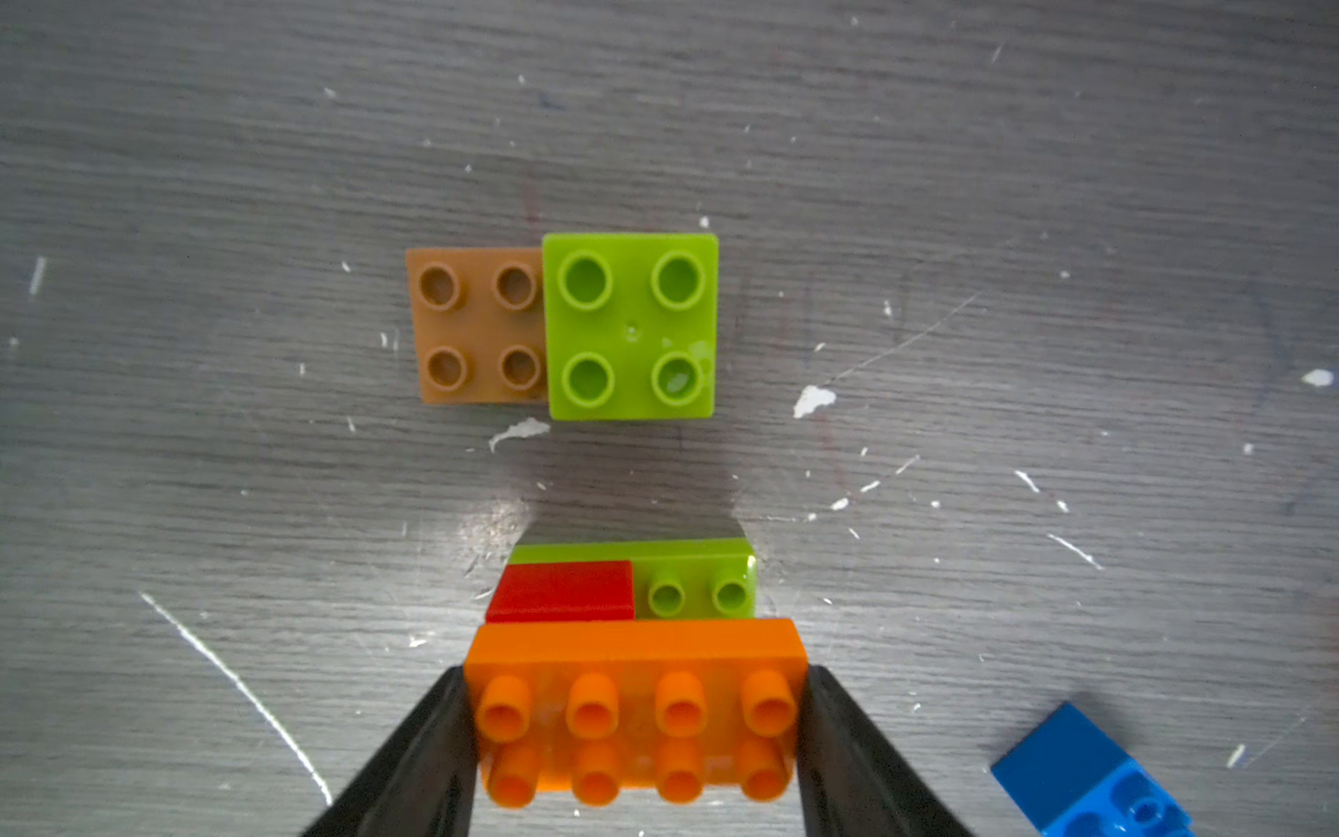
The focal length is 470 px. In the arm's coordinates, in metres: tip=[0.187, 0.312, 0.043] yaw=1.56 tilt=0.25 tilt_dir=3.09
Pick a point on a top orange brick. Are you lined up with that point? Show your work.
Top orange brick: at (635, 712)
Spot straight below the gripper: (655, 688)
Gap right in the picture ≈ -0.003 m
Gap up in the picture ≈ 0.002 m
Picture right, in the arm's axes = (cos(yaw), sin(yaw)) = (cos(1.56), sin(1.56)) = (0.011, 1.000)
Picture up, in the arm's axes = (-sin(yaw), cos(yaw)) = (-1.000, 0.011)
Move = gap right · picture right + gap up · picture up = -0.003 · (0.011, 1.000) + 0.002 · (-1.000, 0.011) = (-0.002, -0.003) m
Goal = tip + move = (0.187, 0.312) + (-0.002, -0.003) = (0.185, 0.309) m
Length of the move = √((-0.002)² + (-0.003)²) = 0.004 m
Lined up (within 0.02 m)? 0.004 < 0.02, so yes
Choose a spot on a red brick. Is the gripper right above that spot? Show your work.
Red brick: at (560, 590)
Spot straight below the gripper: (655, 688)
Gap right in the picture ≈ -0.021 m
Gap up in the picture ≈ 0.012 m
Picture right, in the arm's axes = (cos(yaw), sin(yaw)) = (cos(1.56), sin(1.56)) = (0.011, 1.000)
Picture up, in the arm's axes = (-sin(yaw), cos(yaw)) = (-1.000, 0.011)
Move = gap right · picture right + gap up · picture up = -0.021 · (0.011, 1.000) + 0.012 · (-1.000, 0.011) = (-0.012, -0.021) m
Goal = tip + move = (0.187, 0.312) + (-0.012, -0.021) = (0.175, 0.291) m
Length of the move = √((-0.012)² + (-0.021)²) = 0.024 m
Lined up (within 0.02 m)? 0.024 ≥ 0.02, so no
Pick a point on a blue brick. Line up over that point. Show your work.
Blue brick: at (1094, 787)
Spot straight below the gripper: (655, 688)
Gap right in the picture ≈ 0.119 m
Gap up in the picture ≈ -0.046 m
Picture right, in the arm's axes = (cos(yaw), sin(yaw)) = (cos(1.56), sin(1.56)) = (0.011, 1.000)
Picture up, in the arm's axes = (-sin(yaw), cos(yaw)) = (-1.000, 0.011)
Move = gap right · picture right + gap up · picture up = 0.119 · (0.011, 1.000) + (-0.046) · (-1.000, 0.011) = (0.047, 0.118) m
Goal = tip + move = (0.187, 0.312) + (0.047, 0.118) = (0.234, 0.430) m
Length of the move = √(0.047² + 0.118²) = 0.127 m
Lined up already (within 0.02 m)? 0.127 ≥ 0.02, so no
